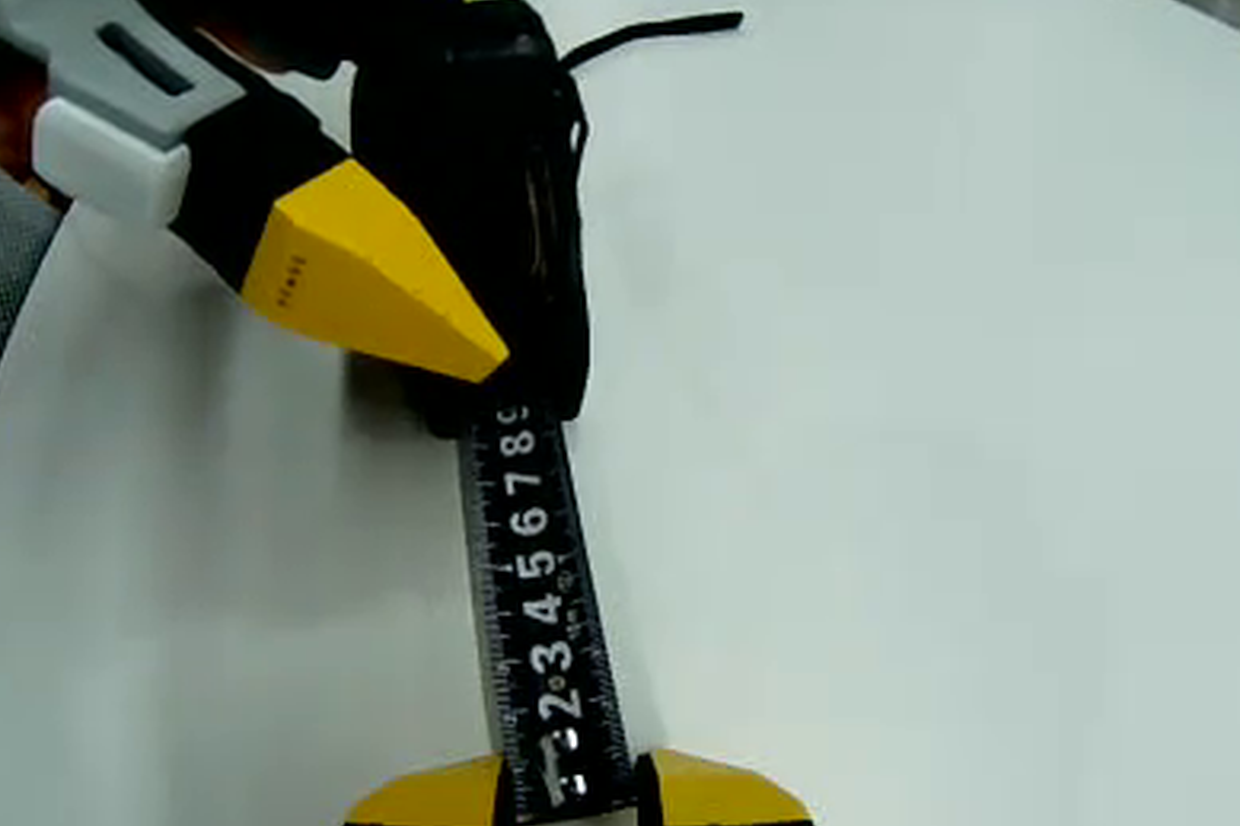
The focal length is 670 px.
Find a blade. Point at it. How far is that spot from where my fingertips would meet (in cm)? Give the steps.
Where the fingertips would meet: at (604, 749), depth ≈ 12.5 cm
Blade: at (537, 578), depth ≈ 13.4 cm
Ahead = object depth - fingertip depth = 13.4 - 12.5 = 0.9 cm
Right of the fingertips ≈ -1.4 cm
Down from the fingertips ≈ -3.4 cm
Straight-line distance = √(ahead² + right² + down²) = √(0.9² + (-1.4)² + (-3.4)²) = 3.8 cm
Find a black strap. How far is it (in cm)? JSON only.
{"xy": [699, 23], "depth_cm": 26.4}
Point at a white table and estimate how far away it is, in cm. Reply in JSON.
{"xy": [957, 291], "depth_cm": 18.3}
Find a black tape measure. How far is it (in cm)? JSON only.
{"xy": [502, 132], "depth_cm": 11.7}
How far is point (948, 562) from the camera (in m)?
0.142
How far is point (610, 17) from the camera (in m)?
0.282
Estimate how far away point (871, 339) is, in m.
0.175
